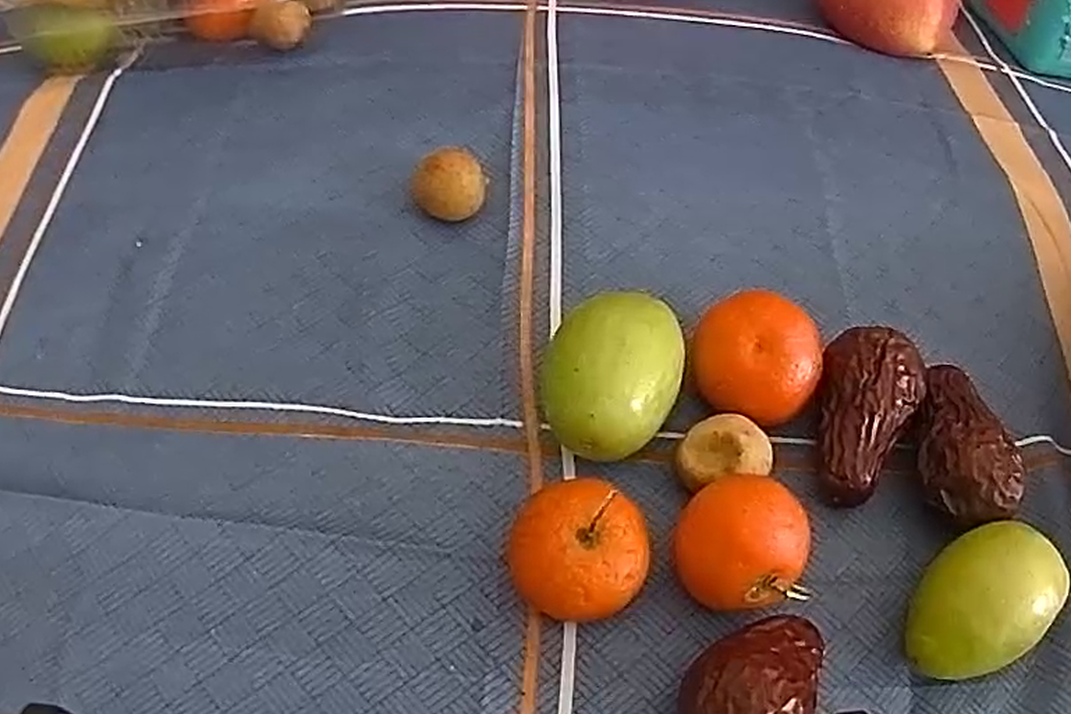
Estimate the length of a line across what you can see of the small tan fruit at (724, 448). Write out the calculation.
Real size ≈ 2.7 cm
Opposite edges: (672, 460), (769, 439)
Size in pixels = sqrt((769 - 672)^2 + (460 - 439)^2) = 99 px
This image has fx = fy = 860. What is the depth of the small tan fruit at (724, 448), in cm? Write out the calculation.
Distance = focal length * real size / size in pixels = 860 * 2.7 / 99 = 23.5 cm
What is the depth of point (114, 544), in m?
0.24
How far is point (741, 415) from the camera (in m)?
0.23
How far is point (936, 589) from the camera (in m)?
0.19
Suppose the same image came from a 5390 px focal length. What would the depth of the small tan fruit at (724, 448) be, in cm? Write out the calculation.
Distance = focal length * real size / size in pixels = 5390 * 2.7 / 99 = 147.0 cm
